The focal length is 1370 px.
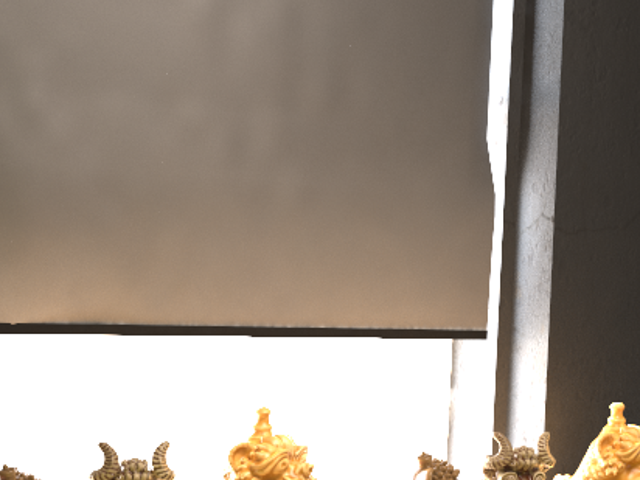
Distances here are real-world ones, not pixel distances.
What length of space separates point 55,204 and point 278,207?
0.66 meters

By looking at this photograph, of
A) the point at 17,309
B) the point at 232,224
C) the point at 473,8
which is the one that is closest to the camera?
the point at 17,309

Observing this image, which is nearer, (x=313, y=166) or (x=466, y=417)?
(x=313, y=166)

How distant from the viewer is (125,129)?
3.84 metres

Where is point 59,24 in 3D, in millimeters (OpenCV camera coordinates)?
(-706, -588, 3750)

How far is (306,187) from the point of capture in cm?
407

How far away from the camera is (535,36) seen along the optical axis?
14.2 ft

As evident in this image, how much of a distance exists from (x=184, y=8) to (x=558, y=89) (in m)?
1.17

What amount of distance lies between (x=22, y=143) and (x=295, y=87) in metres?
0.83

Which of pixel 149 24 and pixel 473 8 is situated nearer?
pixel 149 24

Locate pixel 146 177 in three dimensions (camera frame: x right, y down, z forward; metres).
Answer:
(-0.48, -0.17, 3.86)

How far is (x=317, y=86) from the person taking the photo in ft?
13.4

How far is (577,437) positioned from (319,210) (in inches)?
42.2

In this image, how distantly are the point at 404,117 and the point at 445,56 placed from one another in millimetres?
241

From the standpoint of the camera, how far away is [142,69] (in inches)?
152

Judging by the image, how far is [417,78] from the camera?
4.23m

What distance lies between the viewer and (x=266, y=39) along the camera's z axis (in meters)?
4.02

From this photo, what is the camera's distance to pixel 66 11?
3.76 m

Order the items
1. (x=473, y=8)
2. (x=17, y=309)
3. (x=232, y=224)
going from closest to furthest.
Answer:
(x=17, y=309)
(x=232, y=224)
(x=473, y=8)

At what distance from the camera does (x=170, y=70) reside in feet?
12.8

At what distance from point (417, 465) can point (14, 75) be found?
1.49 meters

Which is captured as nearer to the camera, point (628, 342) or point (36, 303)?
point (36, 303)

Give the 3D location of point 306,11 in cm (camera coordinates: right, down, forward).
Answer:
(-4, -68, 407)
